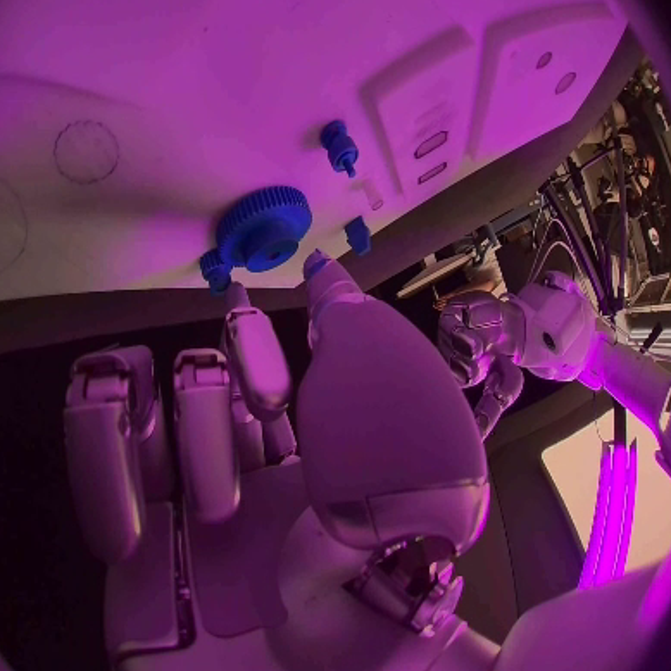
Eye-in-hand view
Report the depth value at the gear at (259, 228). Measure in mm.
I'd say 114 mm.

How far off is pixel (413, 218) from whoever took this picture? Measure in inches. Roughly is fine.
Roughly 10 in from the viewpoint.

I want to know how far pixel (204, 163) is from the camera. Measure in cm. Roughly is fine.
The depth is 7 cm.

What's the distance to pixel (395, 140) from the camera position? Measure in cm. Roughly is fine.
It's about 10 cm away.

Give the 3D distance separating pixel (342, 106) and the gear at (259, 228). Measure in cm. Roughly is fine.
About 6 cm.

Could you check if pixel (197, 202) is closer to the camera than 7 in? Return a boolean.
True

